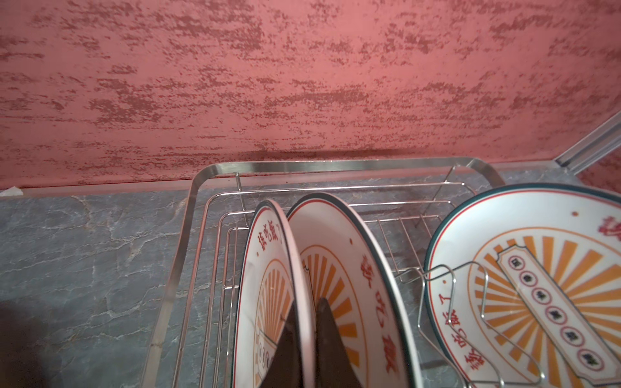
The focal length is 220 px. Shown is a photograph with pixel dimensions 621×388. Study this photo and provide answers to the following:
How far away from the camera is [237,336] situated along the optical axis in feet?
0.650

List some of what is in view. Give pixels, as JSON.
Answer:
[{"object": "dish rack", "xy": [302, 165]}]

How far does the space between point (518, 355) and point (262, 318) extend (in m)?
0.211

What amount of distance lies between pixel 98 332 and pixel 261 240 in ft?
0.648

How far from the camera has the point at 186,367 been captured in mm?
206

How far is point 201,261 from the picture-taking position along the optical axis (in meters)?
0.263

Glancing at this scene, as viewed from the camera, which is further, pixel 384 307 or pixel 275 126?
pixel 275 126

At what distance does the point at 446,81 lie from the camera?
27.3 cm

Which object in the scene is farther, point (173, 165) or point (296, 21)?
point (173, 165)

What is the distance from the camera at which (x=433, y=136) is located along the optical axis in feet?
1.140

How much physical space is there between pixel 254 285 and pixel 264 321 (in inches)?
1.18

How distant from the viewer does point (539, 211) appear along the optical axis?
173mm

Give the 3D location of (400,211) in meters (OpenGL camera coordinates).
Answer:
(0.140, -0.030, -0.326)

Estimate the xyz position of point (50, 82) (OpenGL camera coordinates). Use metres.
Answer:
(-0.252, 0.099, -0.213)

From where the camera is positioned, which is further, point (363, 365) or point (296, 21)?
point (296, 21)

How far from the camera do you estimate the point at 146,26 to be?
18.9 cm

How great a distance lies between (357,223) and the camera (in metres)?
0.109

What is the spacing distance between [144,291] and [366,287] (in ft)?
0.835
